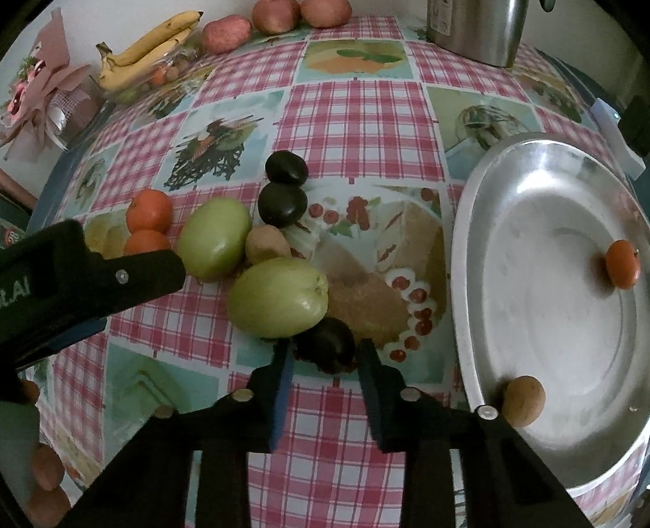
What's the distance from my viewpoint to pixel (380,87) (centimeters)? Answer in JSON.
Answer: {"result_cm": 19.4}
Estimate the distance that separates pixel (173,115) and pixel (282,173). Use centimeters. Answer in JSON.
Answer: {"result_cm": 22.4}
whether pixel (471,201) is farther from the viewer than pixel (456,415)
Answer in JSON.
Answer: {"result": true}
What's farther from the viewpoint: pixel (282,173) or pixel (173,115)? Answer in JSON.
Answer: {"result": "pixel (173,115)"}
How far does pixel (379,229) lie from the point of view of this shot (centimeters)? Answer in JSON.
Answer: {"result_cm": 14.9}
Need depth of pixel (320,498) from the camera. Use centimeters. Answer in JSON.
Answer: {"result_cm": 9.9}
